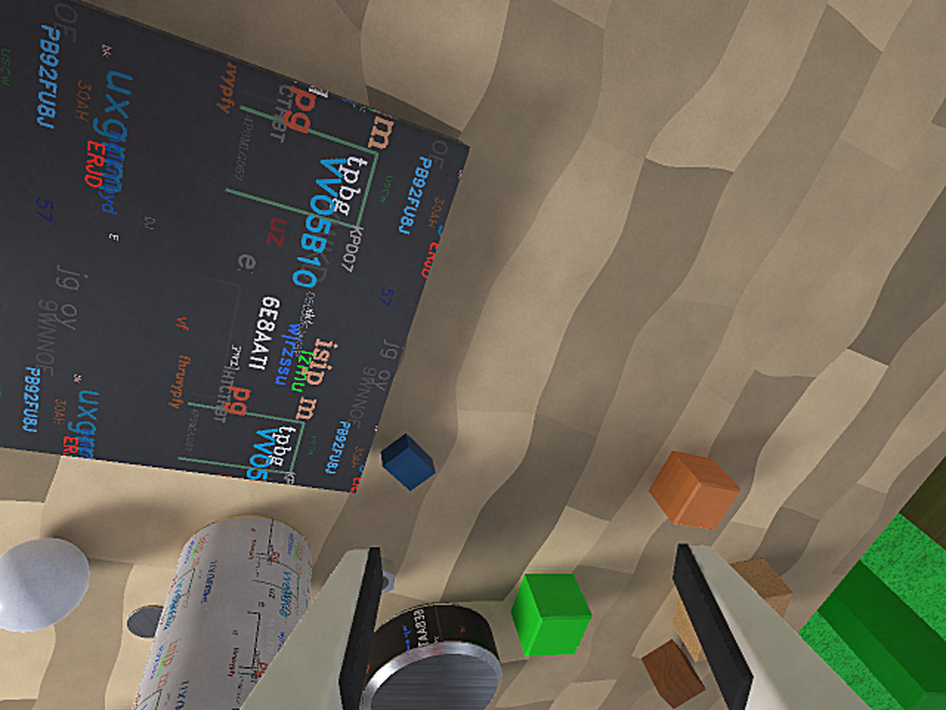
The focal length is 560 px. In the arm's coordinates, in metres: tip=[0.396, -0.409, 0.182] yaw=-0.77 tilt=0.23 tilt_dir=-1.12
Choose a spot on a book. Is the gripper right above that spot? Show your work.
Book: at (201, 252)
Spot straight below the gripper: (424, 294)
Error right in the image ~ -0.082 m
Error up in the image ~ 0.035 m
Image right, in the arm's axes = (cos(yaw), sin(yaw)) = (cos(-0.77), sin(-0.77)) = (0.718, -0.696)
Image up, in the arm's axes = (-sin(yaw), cos(yaw)) = (0.696, 0.718)
Move = error right * image right + error up * image up = -0.082 * (0.718, -0.696) + 0.035 * (0.696, 0.718) = (-0.035, 0.082) m
Target = tip + move = (0.396, -0.409) + (-0.035, 0.082) = (0.361, -0.327) m
Length of the move = sqrt((-0.035)**2 + 0.082**2) = 0.089 m
Lined up (within 0.02 m)? 0.089 >= 0.02, so no
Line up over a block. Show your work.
Block: at (407, 462)
Spot straight below the gripper: (424, 294)
Error right in the image ~ -0.015 m
Error up in the image ~ -0.083 m
Image right, in the arm's axes = (cos(yaw), sin(yaw)) = (cos(-0.77), sin(-0.77)) = (0.718, -0.696)
Image up, in the arm's axes = (-sin(yaw), cos(yaw)) = (0.696, 0.718)
Move = error right * image right + error up * image up = -0.015 * (0.718, -0.696) + (-0.083) * (0.696, 0.718) = (-0.069, -0.049) m
Target = tip + move = (0.396, -0.409) + (-0.069, -0.049) = (0.327, -0.458) m
Length of the move = sqrt((-0.069)**2 + (-0.049)**2) = 0.085 m
Lined up already (within 0.02 m)? 0.085 >= 0.02, so no
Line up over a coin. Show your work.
Coin: at (145, 620)
Spot straight below the gripper: (424, 294)
Error right in the image ~ -0.162 m
Error up in the image ~ -0.171 m
Image right, in the arm's axes = (cos(yaw), sin(yaw)) = (cos(-0.77), sin(-0.77)) = (0.718, -0.696)
Image up, in the arm's axes = (-sin(yaw), cos(yaw)) = (0.696, 0.718)
Move = error right * image right + error up * image up = -0.162 * (0.718, -0.696) + (-0.171) * (0.696, 0.718) = (-0.235, -0.010) m
Target = tip + move = (0.396, -0.409) + (-0.235, -0.010) = (0.161, -0.419) m
Length of the move = sqrt((-0.235)**2 + (-0.010)**2) = 0.235 m
Lined up already (within 0.02 m)? 0.235 >= 0.02, so no
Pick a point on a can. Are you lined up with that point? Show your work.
Can: at (226, 614)
Spot straight below the gripper: (424, 294)
Error right in the image ~ -0.098 m
Error up in the image ~ -0.107 m
Image right, in the arm's axes = (cos(yaw), sin(yaw)) = (cos(-0.77), sin(-0.77)) = (0.718, -0.696)
Image up, in the arm's axes = (-sin(yaw), cos(yaw)) = (0.696, 0.718)
Move = error right * image right + error up * image up = -0.098 * (0.718, -0.696) + (-0.107) * (0.696, 0.718) = (-0.145, -0.009) m
Target = tip + move = (0.396, -0.409) + (-0.145, -0.009) = (0.251, -0.418) m
Length of the move = sqrt((-0.145)**2 + (-0.009)**2) = 0.145 m
Lined up (within 0.02 m)? 0.145 >= 0.02, so no
